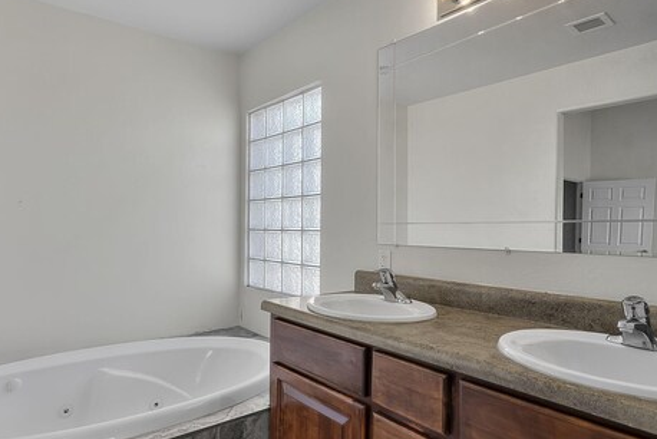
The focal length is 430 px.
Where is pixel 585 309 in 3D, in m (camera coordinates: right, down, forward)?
(0.78, 0.27, 1.34)

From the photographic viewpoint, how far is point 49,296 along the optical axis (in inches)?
92.4

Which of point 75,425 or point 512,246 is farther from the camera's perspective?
point 75,425

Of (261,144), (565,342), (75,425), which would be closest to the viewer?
(565,342)

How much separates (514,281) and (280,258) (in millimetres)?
1546

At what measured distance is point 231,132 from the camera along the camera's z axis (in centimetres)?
309

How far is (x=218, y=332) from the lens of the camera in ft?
9.56

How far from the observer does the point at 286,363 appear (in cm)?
158

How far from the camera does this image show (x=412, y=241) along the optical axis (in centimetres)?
192

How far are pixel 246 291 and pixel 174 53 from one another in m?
1.71

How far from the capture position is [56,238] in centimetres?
237

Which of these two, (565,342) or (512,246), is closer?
(565,342)

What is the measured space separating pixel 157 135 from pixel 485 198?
82.1 inches

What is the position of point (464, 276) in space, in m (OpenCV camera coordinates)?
(0.53, 0.22, 1.72)

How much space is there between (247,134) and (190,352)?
154cm

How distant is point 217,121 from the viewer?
3018 millimetres

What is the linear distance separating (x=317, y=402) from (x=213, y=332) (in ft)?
5.58

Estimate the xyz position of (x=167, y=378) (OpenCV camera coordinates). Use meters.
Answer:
(-0.92, 0.90, 2.36)

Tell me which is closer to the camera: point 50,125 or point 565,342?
point 565,342

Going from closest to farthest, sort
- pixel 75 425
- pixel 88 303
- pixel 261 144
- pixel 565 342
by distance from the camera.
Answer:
pixel 565 342, pixel 75 425, pixel 88 303, pixel 261 144

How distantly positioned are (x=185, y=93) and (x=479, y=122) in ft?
6.60

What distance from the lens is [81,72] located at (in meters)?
2.46

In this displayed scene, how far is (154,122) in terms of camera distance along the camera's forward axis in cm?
273
